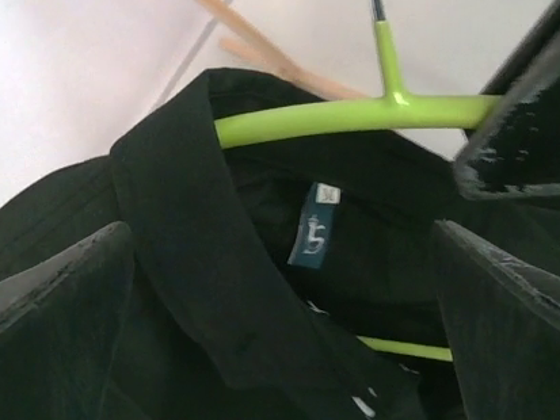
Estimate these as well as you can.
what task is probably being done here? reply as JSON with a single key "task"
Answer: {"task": "handling a shirt on a hanger"}
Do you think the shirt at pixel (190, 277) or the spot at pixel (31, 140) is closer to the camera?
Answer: The shirt at pixel (190, 277)
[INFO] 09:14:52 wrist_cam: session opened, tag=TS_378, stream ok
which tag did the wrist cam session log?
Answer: TS_378
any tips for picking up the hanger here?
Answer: Grip it near the base of the hook and lift slowly so the garment doesn't slip off.
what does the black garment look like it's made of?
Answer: It looks like woven fabric.
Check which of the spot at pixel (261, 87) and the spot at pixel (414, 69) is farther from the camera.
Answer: The spot at pixel (414, 69)
